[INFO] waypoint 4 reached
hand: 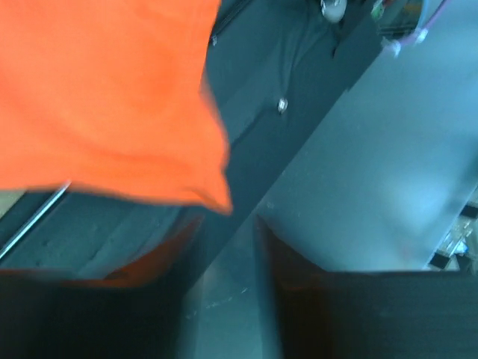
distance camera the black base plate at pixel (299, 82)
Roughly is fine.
0.25 metres

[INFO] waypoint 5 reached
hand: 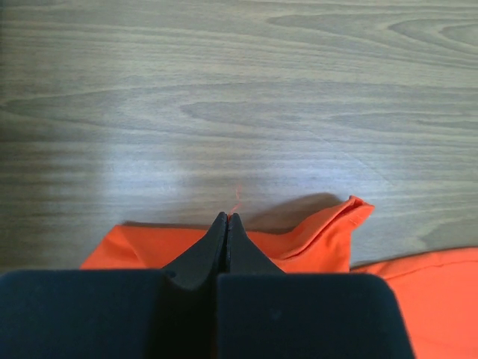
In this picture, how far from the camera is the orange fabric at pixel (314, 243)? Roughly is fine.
0.22 metres

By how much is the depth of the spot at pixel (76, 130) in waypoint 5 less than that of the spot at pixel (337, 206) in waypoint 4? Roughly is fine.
0.12 metres

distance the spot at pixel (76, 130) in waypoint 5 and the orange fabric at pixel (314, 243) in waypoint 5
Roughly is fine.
0.19 metres

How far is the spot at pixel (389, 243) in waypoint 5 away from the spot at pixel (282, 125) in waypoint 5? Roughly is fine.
0.13 metres

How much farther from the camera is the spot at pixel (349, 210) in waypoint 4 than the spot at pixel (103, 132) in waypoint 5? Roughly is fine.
0.13 metres

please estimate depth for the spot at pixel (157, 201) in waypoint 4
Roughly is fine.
0.21 metres

